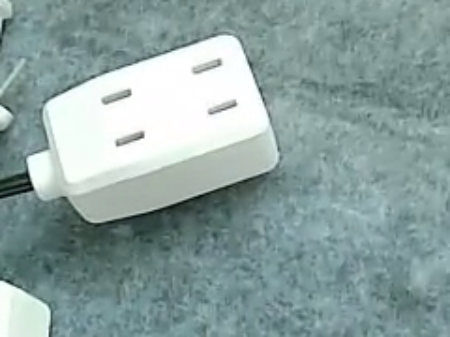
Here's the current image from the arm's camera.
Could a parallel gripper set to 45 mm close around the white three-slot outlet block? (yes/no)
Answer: Yes.
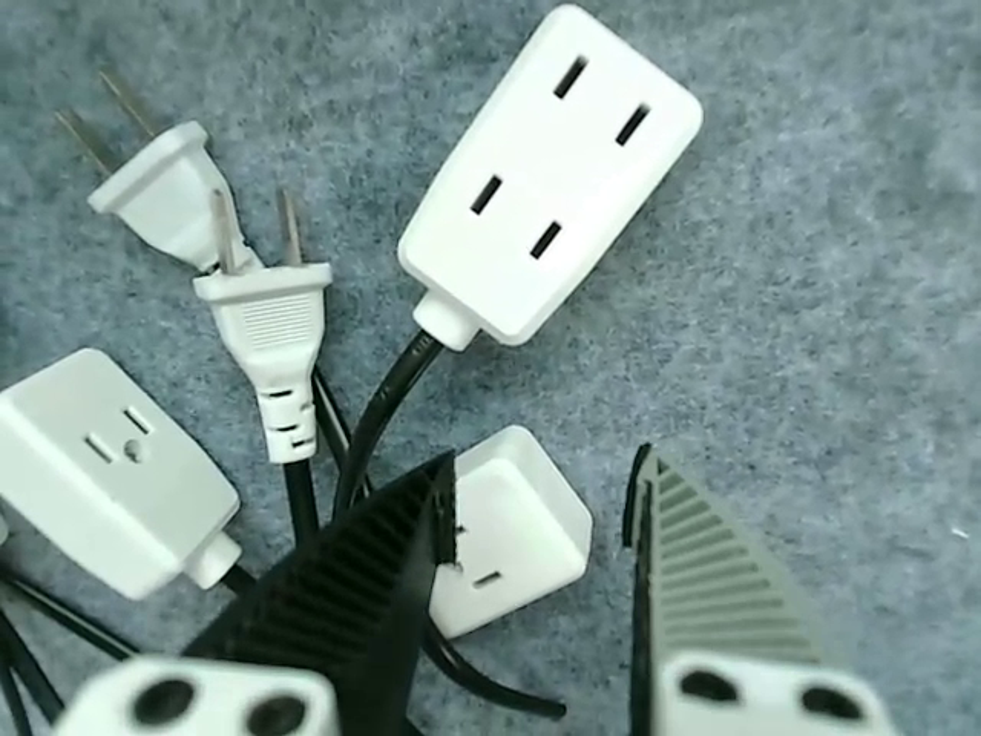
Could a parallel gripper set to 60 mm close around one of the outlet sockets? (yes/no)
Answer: Yes.
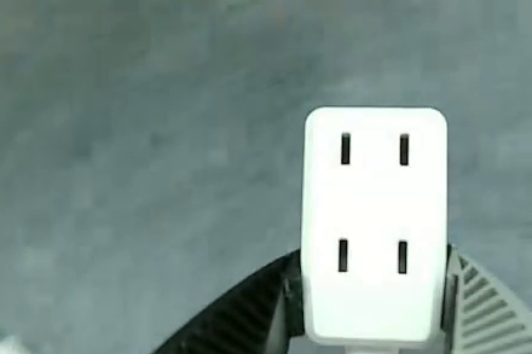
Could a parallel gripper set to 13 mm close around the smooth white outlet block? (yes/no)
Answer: No.
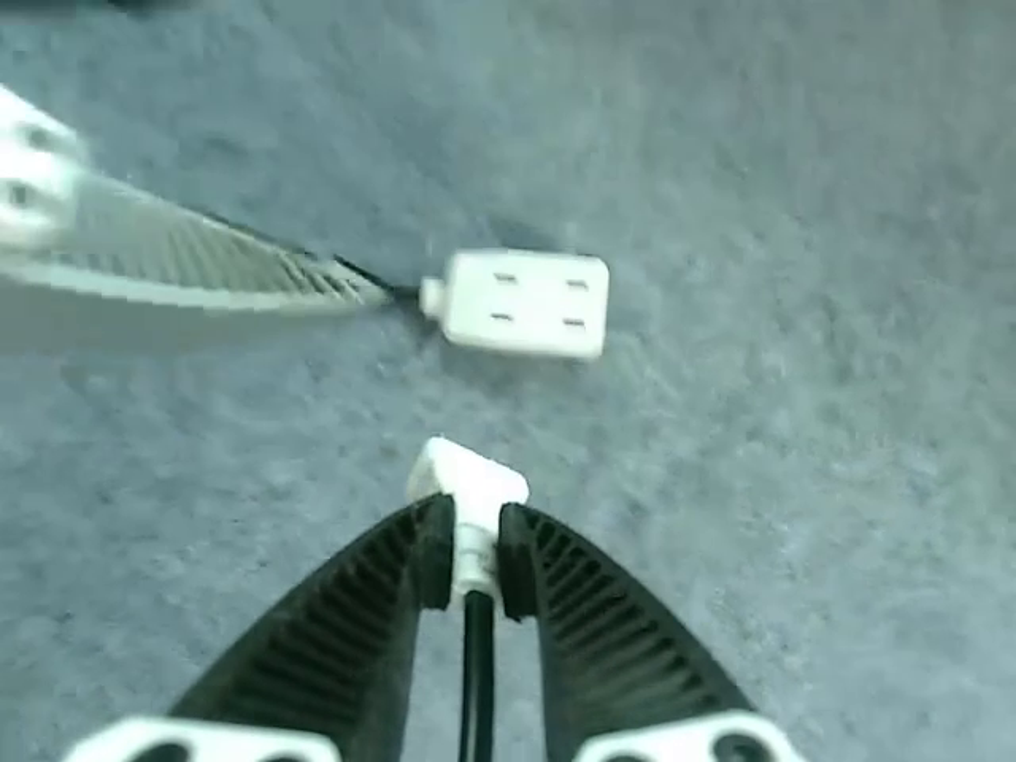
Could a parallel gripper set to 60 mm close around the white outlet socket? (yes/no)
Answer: Yes.
